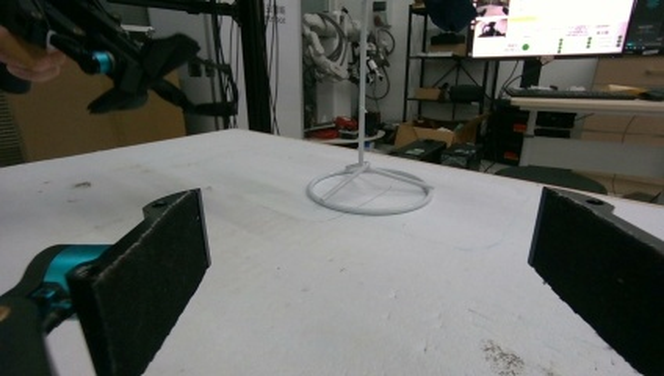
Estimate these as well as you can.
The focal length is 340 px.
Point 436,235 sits 0.284 m from the camera.
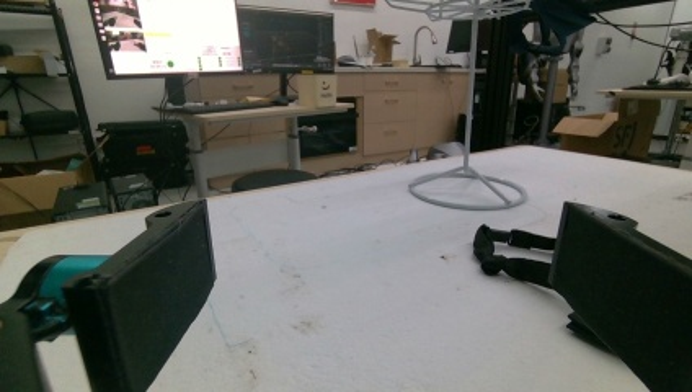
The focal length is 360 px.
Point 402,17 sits 3.191 m from the camera.
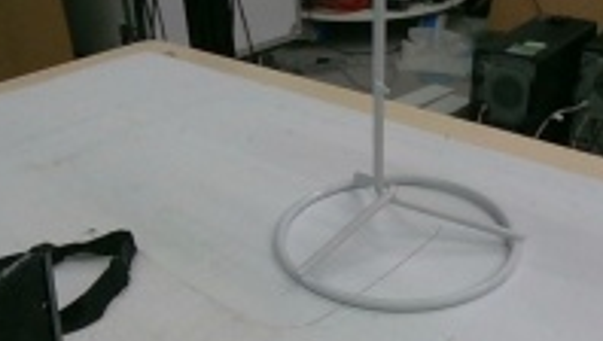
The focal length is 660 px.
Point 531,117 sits 1.649 m from the camera.
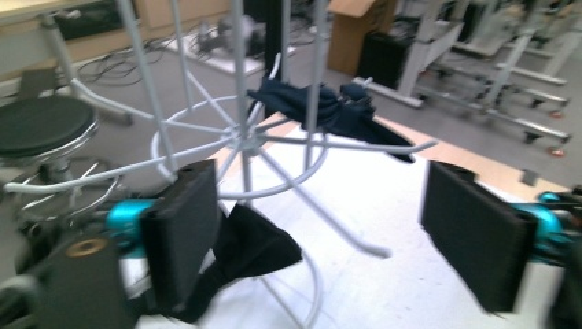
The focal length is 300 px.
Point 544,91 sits 2.293 m from the camera.
